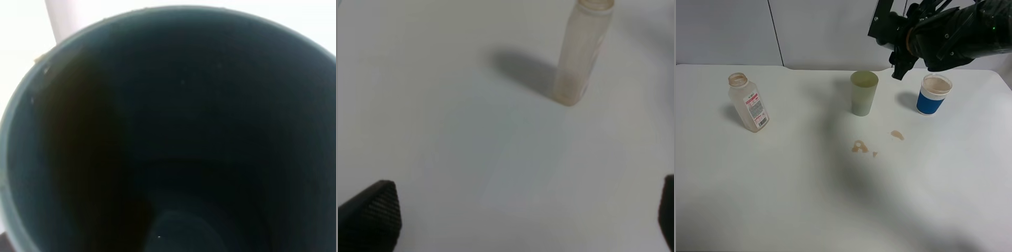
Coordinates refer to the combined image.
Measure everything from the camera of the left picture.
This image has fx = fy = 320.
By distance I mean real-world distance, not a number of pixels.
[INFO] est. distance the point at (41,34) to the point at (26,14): 2 centimetres
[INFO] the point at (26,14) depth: 26 centimetres
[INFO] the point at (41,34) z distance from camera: 27 centimetres
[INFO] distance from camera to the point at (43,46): 27 centimetres
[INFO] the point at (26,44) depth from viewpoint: 26 centimetres
